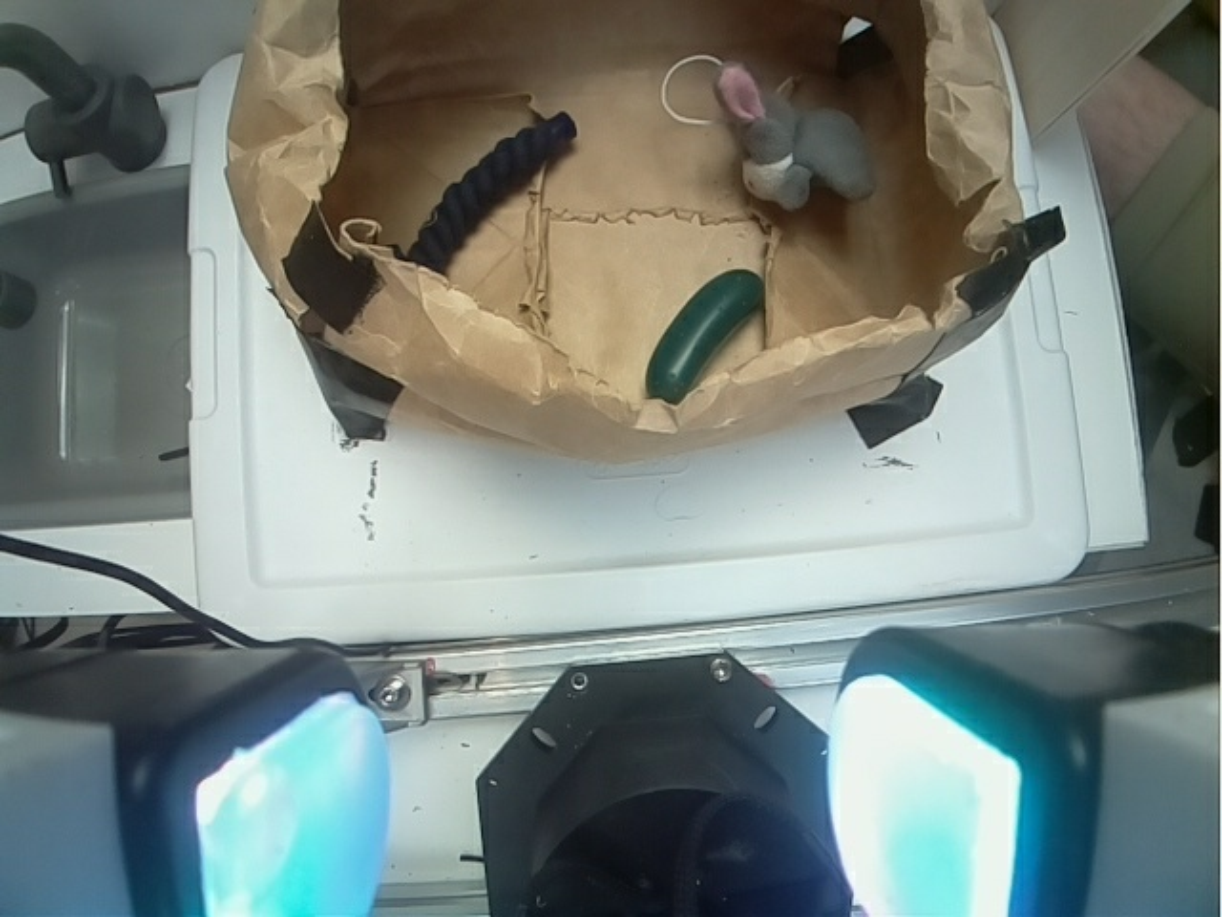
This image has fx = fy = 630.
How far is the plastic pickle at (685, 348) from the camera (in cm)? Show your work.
Actual size ≈ 7.1 cm
Opposite edges: (646, 394), (753, 273)
Size in pixels = sqrt((753 - 646)^2 + (394 - 273)^2) = 162 px
Distance from the camera = focal length * actual size / size in pixels = 630 * 7.1 / 162 = 27.6 cm
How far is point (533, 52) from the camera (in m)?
0.288
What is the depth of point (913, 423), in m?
0.279
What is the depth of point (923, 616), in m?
0.274
